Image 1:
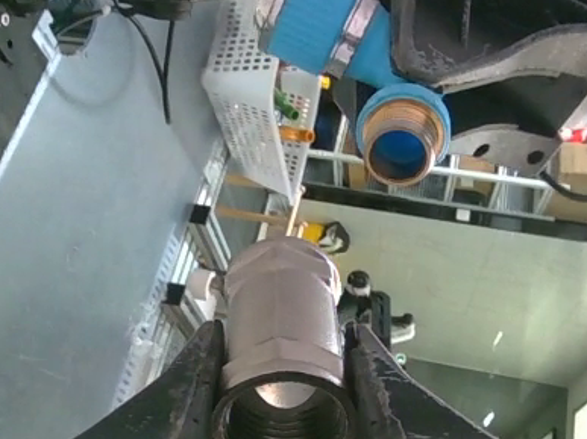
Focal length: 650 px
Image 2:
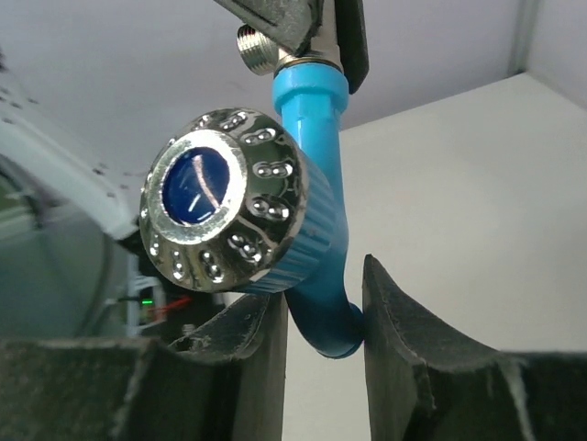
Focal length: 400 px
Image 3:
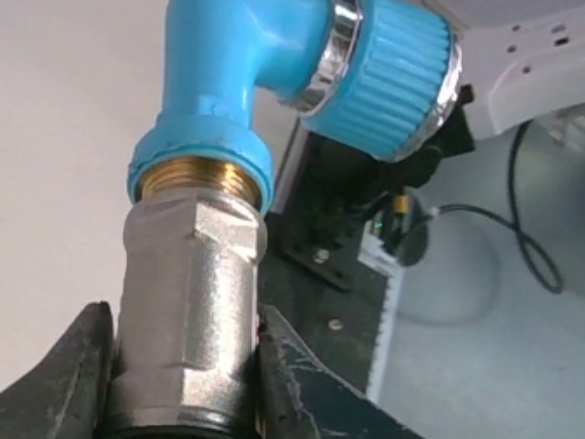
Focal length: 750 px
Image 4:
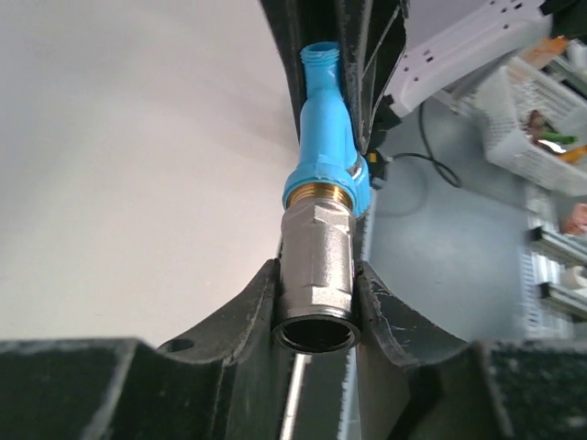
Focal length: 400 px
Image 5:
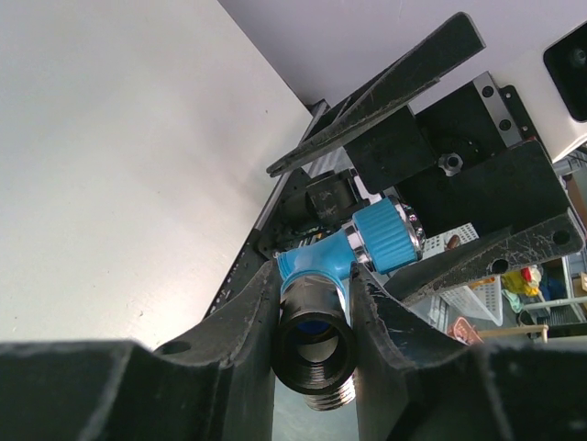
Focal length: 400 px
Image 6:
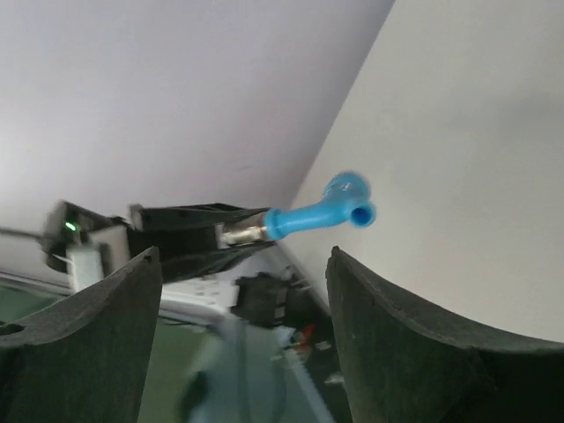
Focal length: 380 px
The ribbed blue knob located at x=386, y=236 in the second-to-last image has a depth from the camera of 0.20 m.
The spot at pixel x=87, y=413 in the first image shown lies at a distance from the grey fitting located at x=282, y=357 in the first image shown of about 0.64 m.
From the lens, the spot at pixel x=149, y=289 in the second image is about 0.58 m away.
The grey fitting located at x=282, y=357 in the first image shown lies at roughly 0.11 m from the camera.
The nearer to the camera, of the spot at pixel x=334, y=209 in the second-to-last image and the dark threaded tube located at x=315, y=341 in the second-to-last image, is the dark threaded tube located at x=315, y=341 in the second-to-last image.
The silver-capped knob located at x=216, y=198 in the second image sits 0.09 m from the camera.
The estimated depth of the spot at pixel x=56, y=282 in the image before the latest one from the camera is 0.41 m.
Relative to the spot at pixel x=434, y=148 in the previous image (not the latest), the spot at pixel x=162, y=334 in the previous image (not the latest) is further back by 0.24 m.
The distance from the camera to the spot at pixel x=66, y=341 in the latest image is 0.07 m.
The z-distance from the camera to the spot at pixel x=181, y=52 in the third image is 0.16 m.
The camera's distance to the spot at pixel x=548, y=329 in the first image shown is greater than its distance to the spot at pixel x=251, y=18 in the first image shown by 3.89 m.
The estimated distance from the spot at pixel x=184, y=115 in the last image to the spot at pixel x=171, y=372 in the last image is 0.80 m.
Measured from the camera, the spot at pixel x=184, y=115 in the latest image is 0.79 m away.
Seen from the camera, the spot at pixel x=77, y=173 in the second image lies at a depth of 0.43 m.
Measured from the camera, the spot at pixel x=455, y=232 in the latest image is 0.50 m away.
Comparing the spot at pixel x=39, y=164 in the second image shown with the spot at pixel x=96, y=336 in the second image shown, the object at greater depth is the spot at pixel x=96, y=336 in the second image shown.
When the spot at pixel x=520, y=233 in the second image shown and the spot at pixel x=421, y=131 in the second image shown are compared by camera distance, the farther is the spot at pixel x=421, y=131 in the second image shown.
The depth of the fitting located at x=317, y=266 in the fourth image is 0.12 m.
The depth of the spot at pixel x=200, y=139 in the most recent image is 0.82 m.
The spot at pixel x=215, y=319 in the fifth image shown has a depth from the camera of 0.09 m.
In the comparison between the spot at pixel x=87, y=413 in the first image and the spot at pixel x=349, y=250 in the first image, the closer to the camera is the spot at pixel x=87, y=413 in the first image.
